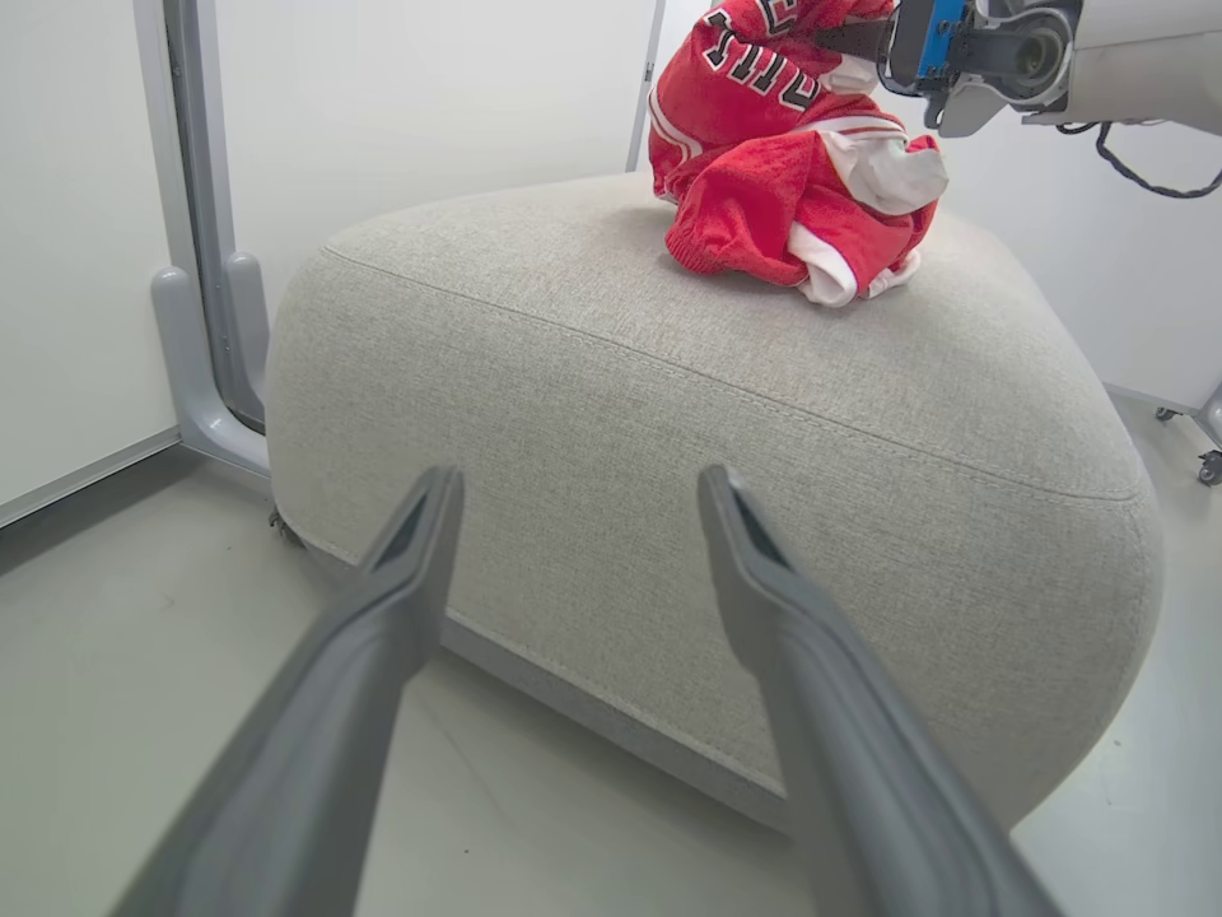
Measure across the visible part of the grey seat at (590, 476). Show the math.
True span ≈ 53.6 cm
Edges: (268, 432), (1159, 555)
Span in the image = √((1159 - 268)² + (555 - 432)²) = 899 px
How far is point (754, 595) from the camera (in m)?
0.075
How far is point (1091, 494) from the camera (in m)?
0.278
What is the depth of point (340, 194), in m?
0.756
